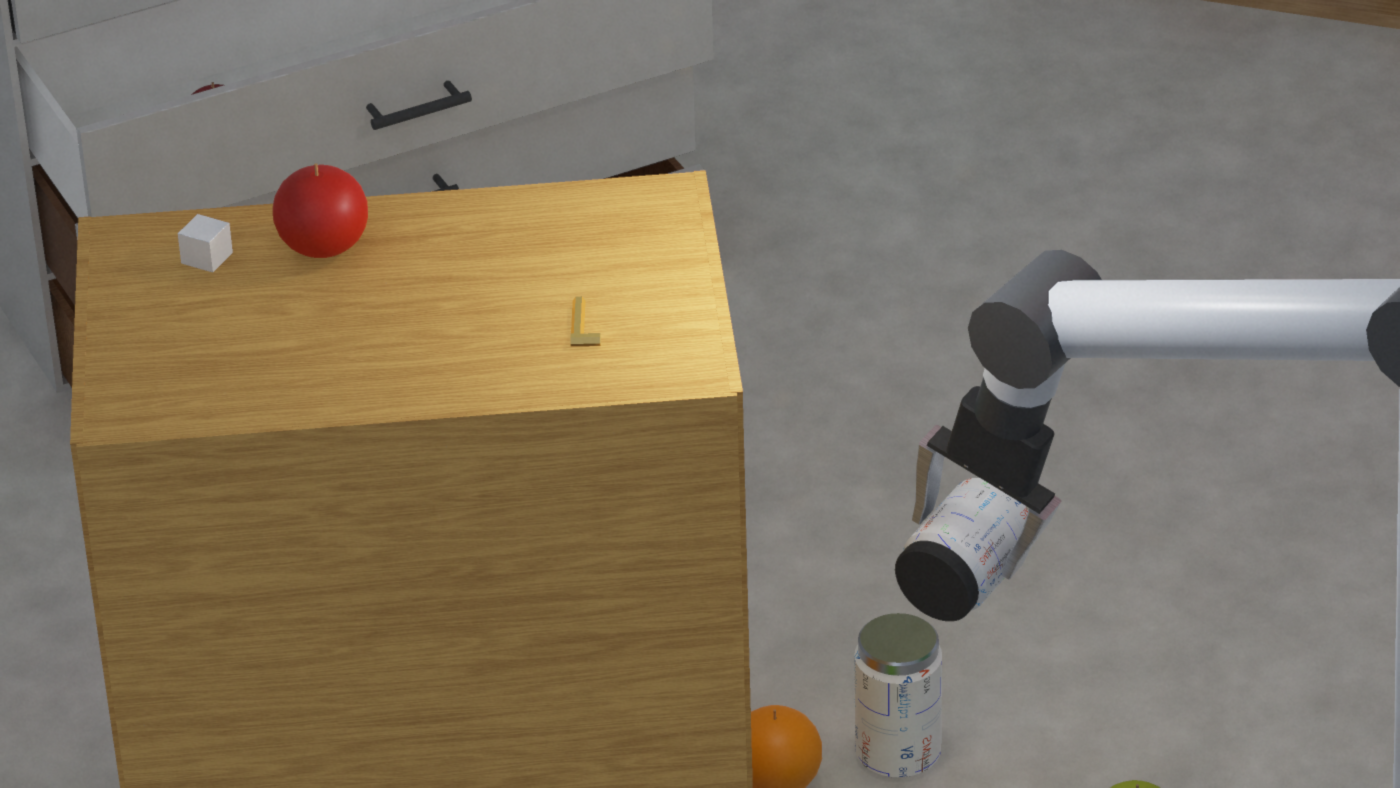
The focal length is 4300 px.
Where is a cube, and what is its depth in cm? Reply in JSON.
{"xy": [205, 243], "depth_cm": 335.2}
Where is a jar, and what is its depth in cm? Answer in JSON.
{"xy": [898, 695], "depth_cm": 379.9}
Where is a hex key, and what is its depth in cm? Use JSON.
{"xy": [579, 326], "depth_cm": 328.3}
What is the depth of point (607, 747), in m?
3.424
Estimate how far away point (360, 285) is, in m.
3.348
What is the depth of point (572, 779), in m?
3.441
